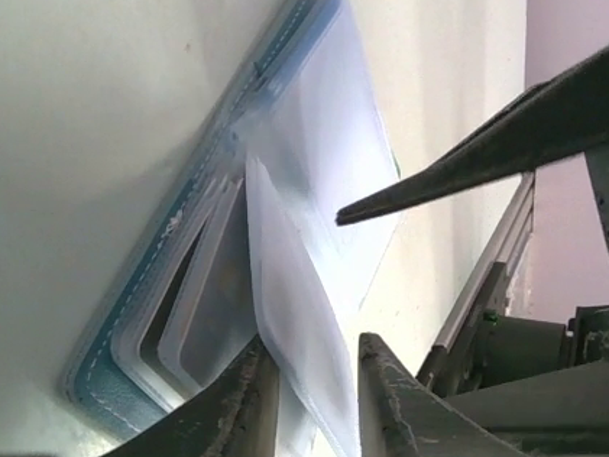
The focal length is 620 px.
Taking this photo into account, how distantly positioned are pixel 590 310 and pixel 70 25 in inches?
15.98

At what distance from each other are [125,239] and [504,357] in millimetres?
363

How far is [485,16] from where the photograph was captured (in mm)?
439

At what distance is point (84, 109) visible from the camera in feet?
0.418

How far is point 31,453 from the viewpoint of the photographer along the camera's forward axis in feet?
0.390

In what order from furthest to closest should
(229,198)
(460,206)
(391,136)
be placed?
(460,206) > (391,136) > (229,198)

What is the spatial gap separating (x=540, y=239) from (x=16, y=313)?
27.99 inches

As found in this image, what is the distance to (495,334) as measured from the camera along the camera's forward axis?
0.450 meters

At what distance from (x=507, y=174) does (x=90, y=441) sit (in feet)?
0.372

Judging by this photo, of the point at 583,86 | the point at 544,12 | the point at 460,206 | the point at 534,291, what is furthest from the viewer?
the point at 534,291

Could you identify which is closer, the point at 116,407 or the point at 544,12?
the point at 116,407

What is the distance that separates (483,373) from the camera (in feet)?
1.452

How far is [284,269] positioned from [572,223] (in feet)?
2.073

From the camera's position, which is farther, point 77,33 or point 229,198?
point 229,198

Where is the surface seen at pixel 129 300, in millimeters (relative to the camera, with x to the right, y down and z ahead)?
(-38, 16, 136)

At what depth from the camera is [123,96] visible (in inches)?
5.37

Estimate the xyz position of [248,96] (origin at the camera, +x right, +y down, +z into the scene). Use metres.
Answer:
(-0.015, -0.036, 0.176)

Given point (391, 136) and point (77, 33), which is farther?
point (391, 136)

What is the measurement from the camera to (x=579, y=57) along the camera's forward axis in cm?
64.4

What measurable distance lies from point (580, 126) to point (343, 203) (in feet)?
0.314

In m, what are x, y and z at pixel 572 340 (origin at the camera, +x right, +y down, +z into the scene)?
(0.190, 0.080, 0.431)

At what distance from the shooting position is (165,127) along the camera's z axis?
0.488 feet

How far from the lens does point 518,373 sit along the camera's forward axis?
16.93 inches
